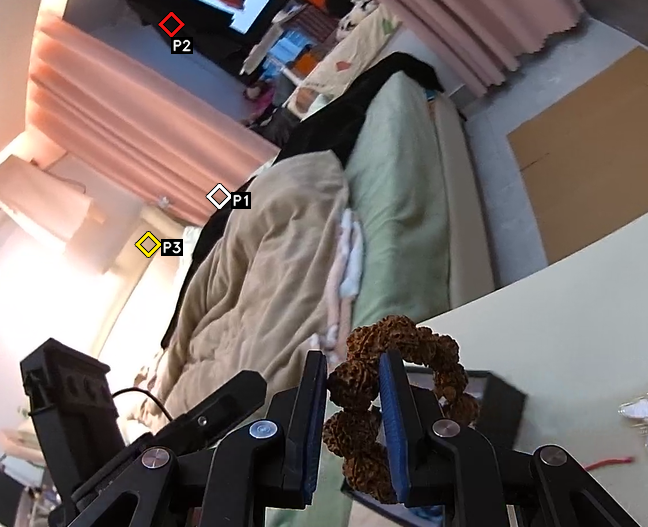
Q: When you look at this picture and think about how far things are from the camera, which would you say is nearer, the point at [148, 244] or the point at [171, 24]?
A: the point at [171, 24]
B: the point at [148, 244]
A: A
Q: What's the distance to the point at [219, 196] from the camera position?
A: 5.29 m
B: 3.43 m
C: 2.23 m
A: C
